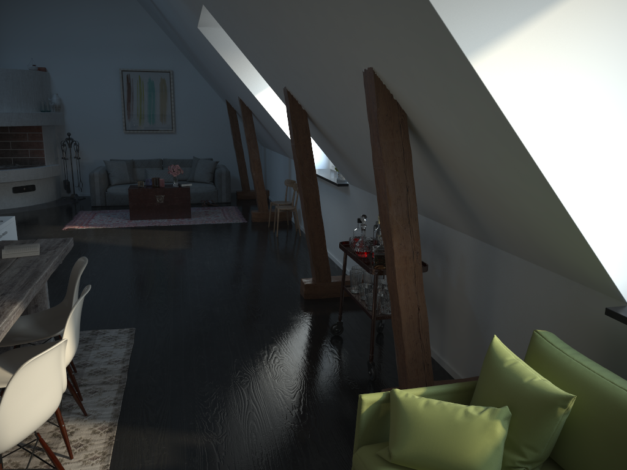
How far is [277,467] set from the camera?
2606 millimetres

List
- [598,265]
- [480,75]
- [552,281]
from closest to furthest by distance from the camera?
[480,75] < [598,265] < [552,281]

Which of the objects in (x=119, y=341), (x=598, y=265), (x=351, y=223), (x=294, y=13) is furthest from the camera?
(x=351, y=223)

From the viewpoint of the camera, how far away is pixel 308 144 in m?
4.63

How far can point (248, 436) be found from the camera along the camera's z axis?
285 cm

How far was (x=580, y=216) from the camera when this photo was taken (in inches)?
77.4

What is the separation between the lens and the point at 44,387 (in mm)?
2081

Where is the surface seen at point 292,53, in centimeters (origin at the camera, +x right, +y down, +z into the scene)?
(-13, -117, 350)

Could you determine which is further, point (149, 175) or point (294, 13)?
point (149, 175)

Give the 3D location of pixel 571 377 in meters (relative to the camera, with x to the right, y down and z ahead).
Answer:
(0.91, 0.50, 1.91)

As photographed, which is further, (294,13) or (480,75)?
(294,13)

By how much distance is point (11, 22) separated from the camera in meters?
9.68

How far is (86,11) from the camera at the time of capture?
992 centimetres

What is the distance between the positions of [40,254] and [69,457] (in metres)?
1.29

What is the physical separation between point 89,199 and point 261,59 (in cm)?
693

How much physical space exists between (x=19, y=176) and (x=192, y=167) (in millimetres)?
2901

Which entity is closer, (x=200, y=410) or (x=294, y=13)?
(x=294, y=13)

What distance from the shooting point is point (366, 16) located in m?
2.13

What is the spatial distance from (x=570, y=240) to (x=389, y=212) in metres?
0.85

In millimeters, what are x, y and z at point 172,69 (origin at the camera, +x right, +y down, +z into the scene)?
(-2713, -3197, 10482)

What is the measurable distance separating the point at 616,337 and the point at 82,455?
2497 mm

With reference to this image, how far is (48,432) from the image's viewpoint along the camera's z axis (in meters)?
2.86

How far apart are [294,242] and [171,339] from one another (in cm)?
320
